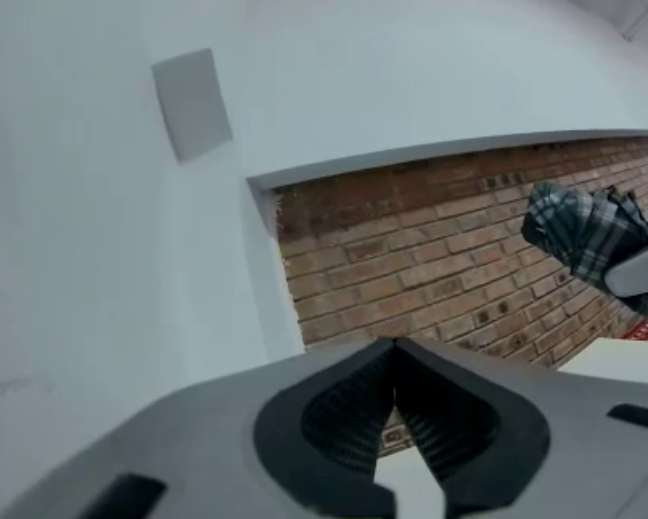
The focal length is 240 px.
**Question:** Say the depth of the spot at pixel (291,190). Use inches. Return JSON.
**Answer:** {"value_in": 29.2}

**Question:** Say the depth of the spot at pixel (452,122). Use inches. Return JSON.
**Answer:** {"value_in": 22.2}

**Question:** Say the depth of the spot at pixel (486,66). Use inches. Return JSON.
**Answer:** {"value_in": 23.2}

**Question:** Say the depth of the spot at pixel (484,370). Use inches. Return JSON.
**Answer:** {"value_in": 2.8}

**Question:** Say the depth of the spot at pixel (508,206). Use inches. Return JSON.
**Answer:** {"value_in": 26.2}

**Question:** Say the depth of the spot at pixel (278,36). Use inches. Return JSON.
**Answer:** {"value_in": 26.1}

